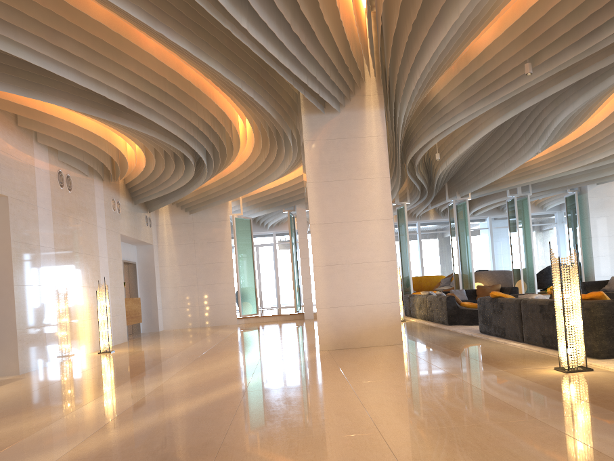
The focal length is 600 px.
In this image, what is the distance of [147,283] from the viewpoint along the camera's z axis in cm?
1799

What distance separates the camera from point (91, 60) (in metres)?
7.03

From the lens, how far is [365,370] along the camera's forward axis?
6398mm

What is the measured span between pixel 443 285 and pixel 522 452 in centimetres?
1971

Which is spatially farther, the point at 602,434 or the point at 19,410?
the point at 19,410

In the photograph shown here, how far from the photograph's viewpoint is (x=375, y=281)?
8887 millimetres

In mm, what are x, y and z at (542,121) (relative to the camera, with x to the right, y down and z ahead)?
(4488, -2075, 11548)

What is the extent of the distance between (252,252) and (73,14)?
13.5 metres

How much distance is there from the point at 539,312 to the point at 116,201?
34.8ft

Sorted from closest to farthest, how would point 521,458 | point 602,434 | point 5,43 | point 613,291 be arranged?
point 521,458 < point 602,434 < point 5,43 < point 613,291

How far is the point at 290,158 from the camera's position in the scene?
12.2 metres

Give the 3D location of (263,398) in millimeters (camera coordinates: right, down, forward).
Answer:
(-381, 1469, 5180)

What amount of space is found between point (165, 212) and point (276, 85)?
36.0ft

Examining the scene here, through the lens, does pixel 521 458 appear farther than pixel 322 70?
No

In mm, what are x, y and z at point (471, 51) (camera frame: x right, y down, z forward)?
(2286, -2468, 8507)

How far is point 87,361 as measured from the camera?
32.9 feet

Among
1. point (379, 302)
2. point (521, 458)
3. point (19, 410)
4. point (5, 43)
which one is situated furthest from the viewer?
point (379, 302)

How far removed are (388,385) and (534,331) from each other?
2.80m

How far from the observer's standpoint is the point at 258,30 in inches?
252

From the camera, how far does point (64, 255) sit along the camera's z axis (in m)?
10.9

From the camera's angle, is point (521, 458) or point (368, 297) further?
point (368, 297)

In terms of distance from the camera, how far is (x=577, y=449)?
298 centimetres

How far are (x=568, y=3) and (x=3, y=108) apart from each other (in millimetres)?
7622
